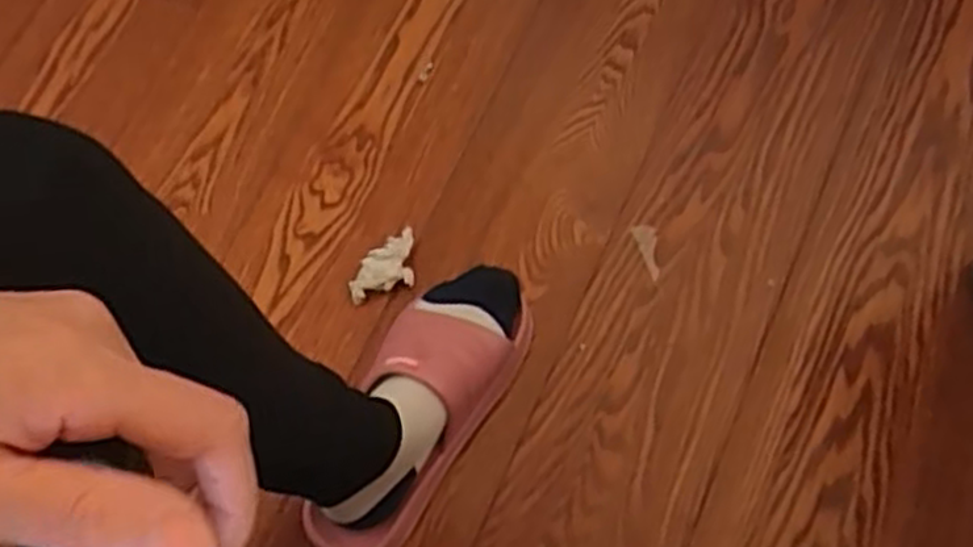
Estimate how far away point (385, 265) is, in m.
0.76
